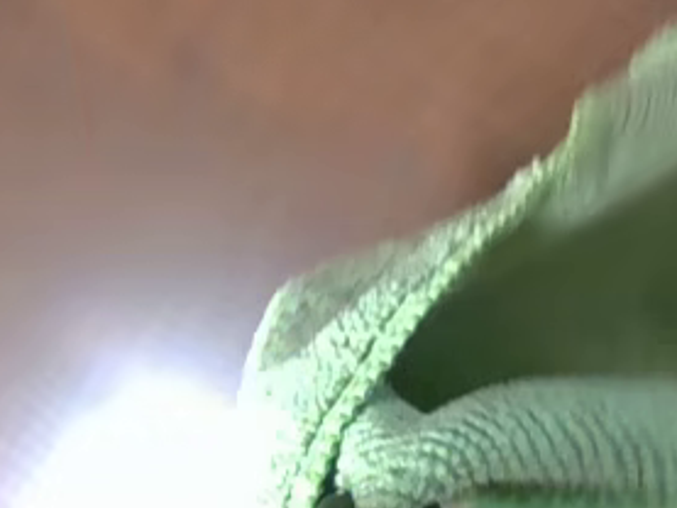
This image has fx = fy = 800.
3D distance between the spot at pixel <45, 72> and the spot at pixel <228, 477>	164 mm
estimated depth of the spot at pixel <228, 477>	278 mm
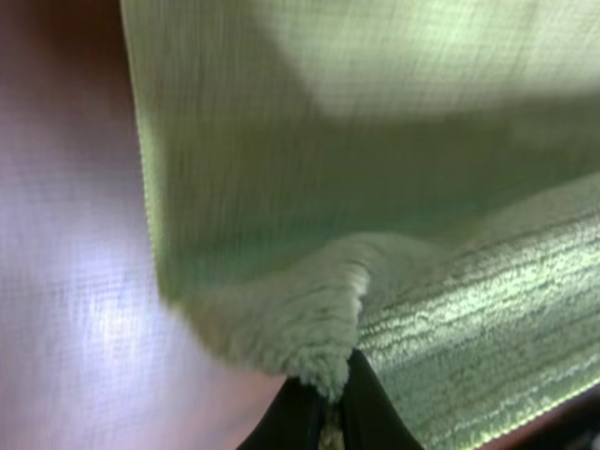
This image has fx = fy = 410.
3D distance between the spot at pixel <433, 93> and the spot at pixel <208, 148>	86 mm
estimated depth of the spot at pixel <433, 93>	150 mm
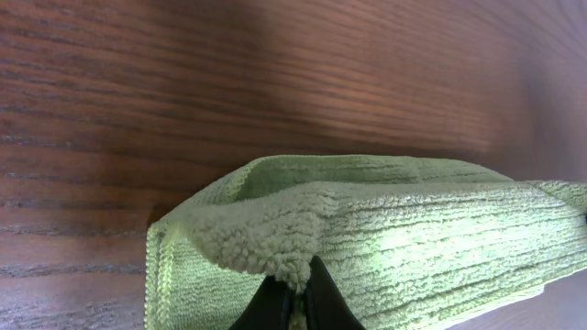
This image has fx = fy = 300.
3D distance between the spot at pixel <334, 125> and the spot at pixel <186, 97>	85 mm
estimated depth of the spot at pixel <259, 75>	154 mm
